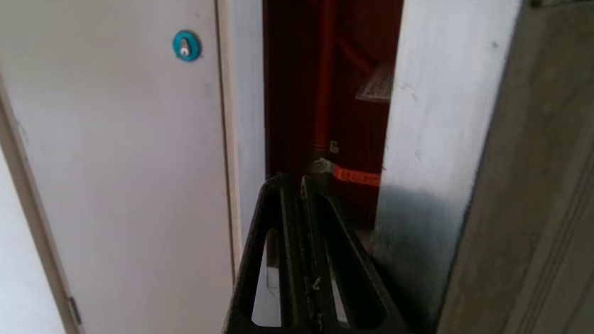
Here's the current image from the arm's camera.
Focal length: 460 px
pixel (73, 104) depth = 905 millimeters
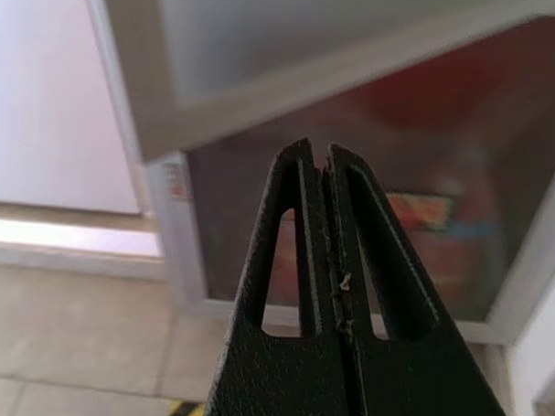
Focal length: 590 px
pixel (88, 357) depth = 1379 millimeters
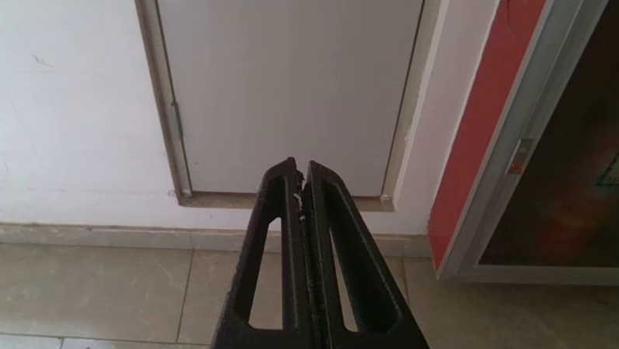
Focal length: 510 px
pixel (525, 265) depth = 1208 millimeters
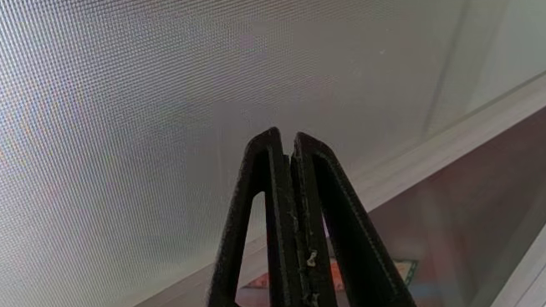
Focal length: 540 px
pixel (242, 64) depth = 169 millimeters
